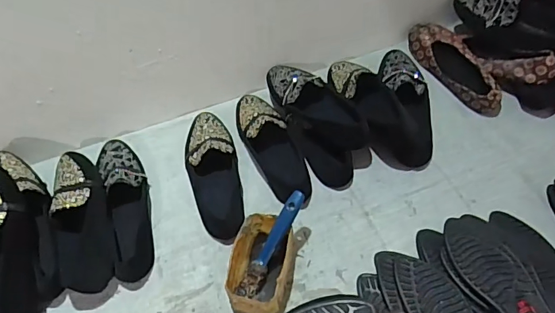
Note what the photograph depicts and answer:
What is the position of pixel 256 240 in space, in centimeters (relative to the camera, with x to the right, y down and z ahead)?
(-3.1, 12.4, 65.9)

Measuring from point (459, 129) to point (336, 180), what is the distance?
23.0 centimetres

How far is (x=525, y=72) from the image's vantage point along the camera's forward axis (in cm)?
75.1

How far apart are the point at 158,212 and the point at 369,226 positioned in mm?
329

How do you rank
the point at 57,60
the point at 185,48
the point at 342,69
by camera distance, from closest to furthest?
1. the point at 57,60
2. the point at 185,48
3. the point at 342,69

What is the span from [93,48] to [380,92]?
1.495 feet

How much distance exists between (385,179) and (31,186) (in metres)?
0.541

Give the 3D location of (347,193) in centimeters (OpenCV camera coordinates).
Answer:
(11.2, 5.9, 70.6)

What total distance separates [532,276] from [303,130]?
1.287 ft

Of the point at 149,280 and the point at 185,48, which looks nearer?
the point at 149,280

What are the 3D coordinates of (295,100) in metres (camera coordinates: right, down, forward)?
(0.029, -0.092, 0.735)

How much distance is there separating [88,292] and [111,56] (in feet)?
1.135

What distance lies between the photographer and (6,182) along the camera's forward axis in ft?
2.069

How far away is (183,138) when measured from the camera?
0.771 meters

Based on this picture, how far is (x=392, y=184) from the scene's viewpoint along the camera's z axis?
2.316 ft

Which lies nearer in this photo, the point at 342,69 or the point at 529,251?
the point at 529,251

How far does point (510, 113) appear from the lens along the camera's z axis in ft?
2.540

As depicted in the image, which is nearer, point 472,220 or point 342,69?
point 472,220

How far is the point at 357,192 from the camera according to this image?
0.706m

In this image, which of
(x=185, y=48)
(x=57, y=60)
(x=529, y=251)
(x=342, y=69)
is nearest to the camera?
(x=529, y=251)

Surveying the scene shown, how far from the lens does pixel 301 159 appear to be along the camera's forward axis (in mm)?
738

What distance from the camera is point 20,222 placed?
1.978 ft

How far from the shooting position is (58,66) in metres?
0.665
